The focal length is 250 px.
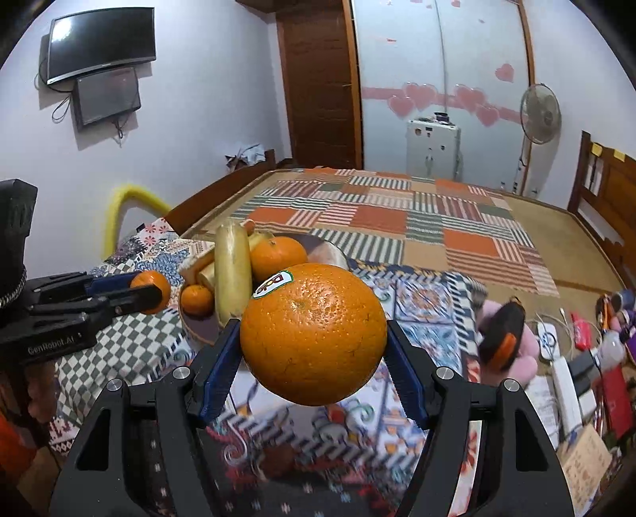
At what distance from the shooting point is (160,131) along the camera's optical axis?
1169 millimetres

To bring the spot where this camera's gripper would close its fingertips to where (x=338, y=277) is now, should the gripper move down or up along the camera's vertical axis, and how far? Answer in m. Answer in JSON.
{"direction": "up", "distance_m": 0.031}

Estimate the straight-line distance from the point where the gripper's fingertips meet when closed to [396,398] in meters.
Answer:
0.102

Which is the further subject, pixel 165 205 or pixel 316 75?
pixel 316 75

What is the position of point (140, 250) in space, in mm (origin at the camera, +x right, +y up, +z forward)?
(-520, 42, 620)

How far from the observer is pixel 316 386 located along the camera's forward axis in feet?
0.268

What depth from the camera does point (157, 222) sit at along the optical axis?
0.722 metres

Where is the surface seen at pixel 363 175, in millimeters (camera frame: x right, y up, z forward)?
(264, 444, 1163)

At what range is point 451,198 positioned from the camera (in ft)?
2.966

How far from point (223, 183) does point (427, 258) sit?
890 millimetres

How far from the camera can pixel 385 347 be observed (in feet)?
0.324

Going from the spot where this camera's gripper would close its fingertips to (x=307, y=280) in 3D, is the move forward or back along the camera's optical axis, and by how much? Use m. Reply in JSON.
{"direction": "back", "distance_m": 0.029}

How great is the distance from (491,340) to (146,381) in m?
0.446

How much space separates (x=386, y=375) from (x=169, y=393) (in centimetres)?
17.0

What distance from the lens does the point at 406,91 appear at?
1478 millimetres

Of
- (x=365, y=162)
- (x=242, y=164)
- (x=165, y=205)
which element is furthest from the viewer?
(x=365, y=162)

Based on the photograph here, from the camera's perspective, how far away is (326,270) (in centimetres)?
10.6

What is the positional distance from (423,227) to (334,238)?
29.5cm

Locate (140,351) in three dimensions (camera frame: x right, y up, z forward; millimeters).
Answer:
(-189, -97, 214)

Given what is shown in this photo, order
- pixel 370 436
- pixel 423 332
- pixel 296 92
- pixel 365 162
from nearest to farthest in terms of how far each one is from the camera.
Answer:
pixel 370 436 → pixel 423 332 → pixel 365 162 → pixel 296 92

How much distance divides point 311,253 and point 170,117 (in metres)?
1.605

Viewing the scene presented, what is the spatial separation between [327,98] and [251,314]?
2782mm

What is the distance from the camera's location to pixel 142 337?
0.759 feet

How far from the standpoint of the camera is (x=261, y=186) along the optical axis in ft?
3.833

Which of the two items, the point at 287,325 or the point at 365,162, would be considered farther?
the point at 365,162

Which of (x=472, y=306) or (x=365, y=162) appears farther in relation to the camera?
(x=365, y=162)

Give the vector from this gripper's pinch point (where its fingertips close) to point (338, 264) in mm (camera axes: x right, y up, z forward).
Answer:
(27, 36, 113)
